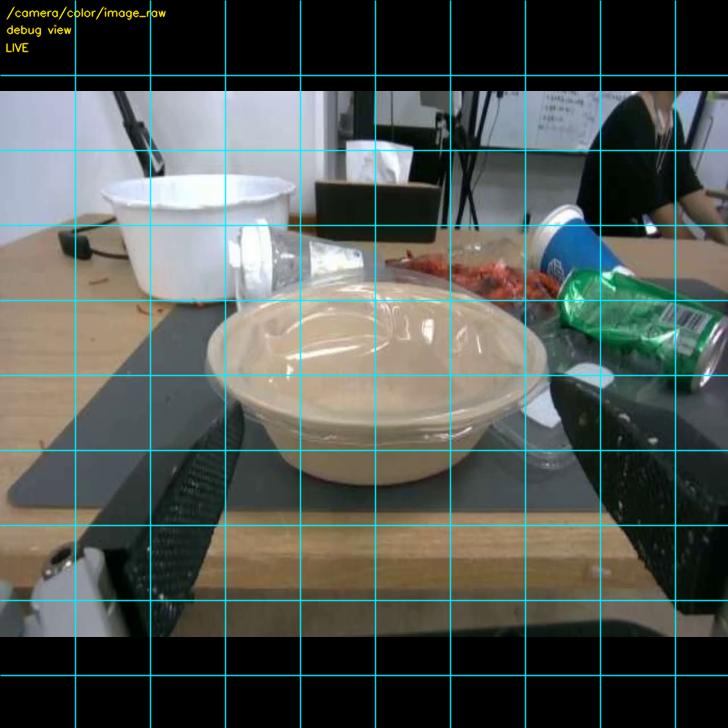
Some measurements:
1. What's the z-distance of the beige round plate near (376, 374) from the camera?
The beige round plate near (376, 374) lies at roughly 26.4 cm from the camera.
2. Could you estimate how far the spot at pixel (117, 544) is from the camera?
From the lens, the spot at pixel (117, 544) is about 7.1 cm away.
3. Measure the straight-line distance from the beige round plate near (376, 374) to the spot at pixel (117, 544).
The 3D distance between the beige round plate near (376, 374) and the spot at pixel (117, 544) comes to 20.2 cm.
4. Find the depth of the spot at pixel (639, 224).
From the lens, the spot at pixel (639, 224) is about 162.7 cm away.
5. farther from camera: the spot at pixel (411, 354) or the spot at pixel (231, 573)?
Checking the spot at pixel (411, 354) against the spot at pixel (231, 573), the farther from the camera turns out to be the spot at pixel (411, 354).
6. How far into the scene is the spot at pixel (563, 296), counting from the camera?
Looking through the camera, the spot at pixel (563, 296) is about 40.2 cm away.
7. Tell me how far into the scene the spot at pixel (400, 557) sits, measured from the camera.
The depth of the spot at pixel (400, 557) is 20.4 cm.
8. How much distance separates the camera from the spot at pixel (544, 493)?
The range from the camera to the spot at pixel (544, 493) is 24.0 cm.
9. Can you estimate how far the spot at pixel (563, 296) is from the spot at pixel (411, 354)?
The distance from the spot at pixel (411, 354) to the spot at pixel (563, 296) is 23.2 cm.
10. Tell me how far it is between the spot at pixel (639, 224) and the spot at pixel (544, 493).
distance from the spot at pixel (639, 224) to the spot at pixel (544, 493) is roughly 186.4 cm
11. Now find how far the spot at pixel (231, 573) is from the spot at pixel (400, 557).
The distance of the spot at pixel (400, 557) from the spot at pixel (231, 573) is about 9.5 cm.
